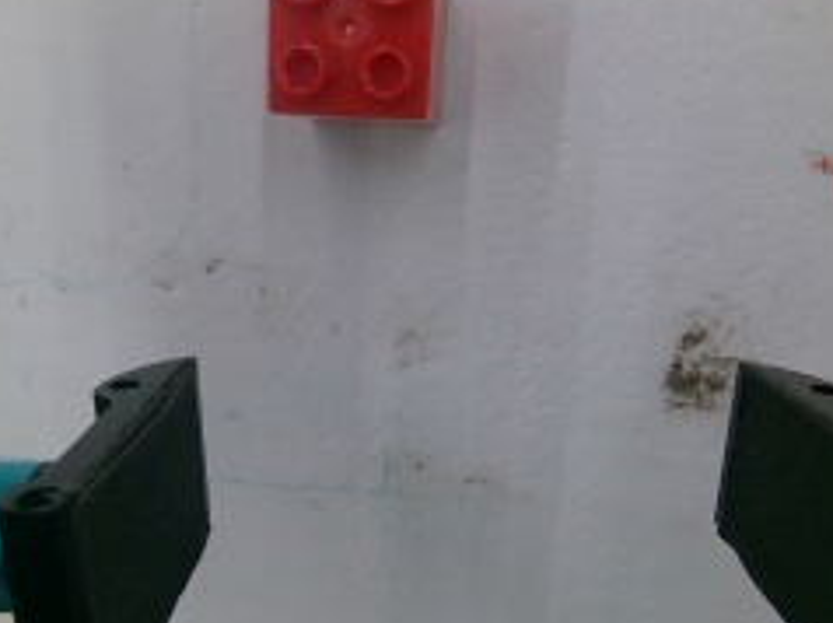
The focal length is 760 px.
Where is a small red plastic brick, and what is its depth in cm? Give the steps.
Position in the image: (355, 36)
Edges: (271, 30), (435, 37)
Apparent size = √((435 - 271)² + (37 - 30)²) = 164 px
Physical size ≈ 3.1 cm
Depth = focal length × physical size / apparent size = 760 × 3.1 / 164 = 14.4 cm
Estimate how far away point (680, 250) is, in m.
0.183
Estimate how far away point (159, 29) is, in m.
0.183
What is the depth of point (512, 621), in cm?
21.4
